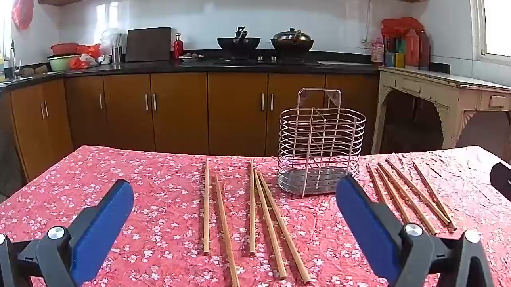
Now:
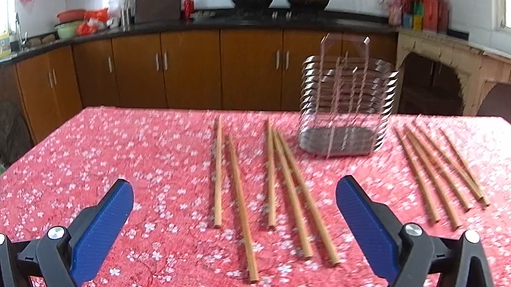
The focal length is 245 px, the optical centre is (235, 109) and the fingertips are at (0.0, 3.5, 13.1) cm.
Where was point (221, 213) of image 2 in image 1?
[209, 243]
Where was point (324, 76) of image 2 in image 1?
[300, 124]
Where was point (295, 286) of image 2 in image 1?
out of view
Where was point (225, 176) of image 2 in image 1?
[212, 213]
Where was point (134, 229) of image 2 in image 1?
[135, 255]
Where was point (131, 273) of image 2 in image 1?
out of view
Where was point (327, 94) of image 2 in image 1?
[303, 141]
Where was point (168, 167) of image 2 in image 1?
[162, 203]
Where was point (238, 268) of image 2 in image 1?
[224, 286]
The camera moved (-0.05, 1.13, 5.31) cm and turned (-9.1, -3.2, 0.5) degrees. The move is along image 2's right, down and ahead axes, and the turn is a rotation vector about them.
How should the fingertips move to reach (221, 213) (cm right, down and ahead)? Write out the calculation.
In image 1: (209, 243)
Lens distortion: too large to triangulate
Depth by eye ≈ 24.9 cm
Right of the camera ≈ -1.5 cm
Down from the camera ≈ 11.3 cm
From the fingertips = (right, down, depth) − fingertips = (-1.5, 11.3, 24.9) − (0.0, 3.5, 13.1) = (-1.5, 7.8, 11.8) cm
Would the fingertips close on that exact spot? no
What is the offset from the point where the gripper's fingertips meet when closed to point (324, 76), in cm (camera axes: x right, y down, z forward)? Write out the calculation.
In image 1: (300, 124)
Lens distortion: too large to triangulate
Depth by eye ≈ 32.8 cm
Right of the camera ≈ 12.6 cm
Down from the camera ≈ -4.7 cm
From the fingertips = (right, down, depth) − fingertips = (12.6, -4.7, 32.8) − (0.0, 3.5, 13.1) = (12.6, -8.2, 19.7) cm
Would the fingertips close on that exact spot? no
